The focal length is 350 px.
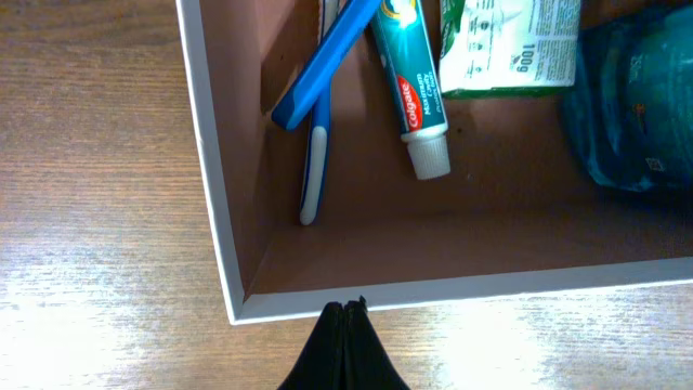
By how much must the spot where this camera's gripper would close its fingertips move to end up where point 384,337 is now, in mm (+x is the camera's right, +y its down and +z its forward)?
(23, 48, 107)

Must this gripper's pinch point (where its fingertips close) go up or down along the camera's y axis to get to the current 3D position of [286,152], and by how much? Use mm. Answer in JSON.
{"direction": "up", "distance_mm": 55}

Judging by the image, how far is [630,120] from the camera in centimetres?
13.7

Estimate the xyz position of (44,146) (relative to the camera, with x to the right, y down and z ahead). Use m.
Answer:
(-0.148, -0.024, 0.170)

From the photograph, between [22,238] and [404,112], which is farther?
[22,238]

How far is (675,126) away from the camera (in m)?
0.121

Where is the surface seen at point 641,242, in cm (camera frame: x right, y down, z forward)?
(10.7, 1.7, 12.7)

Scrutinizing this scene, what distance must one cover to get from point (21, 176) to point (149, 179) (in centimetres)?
6.2

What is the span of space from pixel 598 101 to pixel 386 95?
0.092 m

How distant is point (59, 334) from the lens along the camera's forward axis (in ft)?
0.626

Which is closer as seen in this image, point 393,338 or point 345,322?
point 345,322

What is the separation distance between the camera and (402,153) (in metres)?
0.179

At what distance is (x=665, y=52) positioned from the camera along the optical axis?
11.9 cm

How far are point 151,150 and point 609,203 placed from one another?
234 mm

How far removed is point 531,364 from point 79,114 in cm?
28.3

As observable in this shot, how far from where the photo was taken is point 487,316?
0.666 feet

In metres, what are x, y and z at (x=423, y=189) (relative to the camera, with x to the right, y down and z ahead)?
(0.040, -0.003, 0.183)

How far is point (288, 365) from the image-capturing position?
0.664 feet

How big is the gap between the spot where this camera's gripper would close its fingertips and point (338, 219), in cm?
9.1

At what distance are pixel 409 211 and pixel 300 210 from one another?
0.187 ft

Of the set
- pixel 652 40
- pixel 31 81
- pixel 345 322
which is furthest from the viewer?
pixel 31 81

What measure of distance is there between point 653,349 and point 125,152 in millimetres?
322

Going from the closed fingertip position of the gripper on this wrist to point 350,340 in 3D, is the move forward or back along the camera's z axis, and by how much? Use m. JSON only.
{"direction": "back", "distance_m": 0.024}

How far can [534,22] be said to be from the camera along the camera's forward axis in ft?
0.458

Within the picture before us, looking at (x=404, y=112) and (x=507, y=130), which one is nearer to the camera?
(x=404, y=112)

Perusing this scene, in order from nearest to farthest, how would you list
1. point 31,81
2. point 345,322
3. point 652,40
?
point 345,322 < point 652,40 < point 31,81

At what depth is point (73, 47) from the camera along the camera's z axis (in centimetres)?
16.2
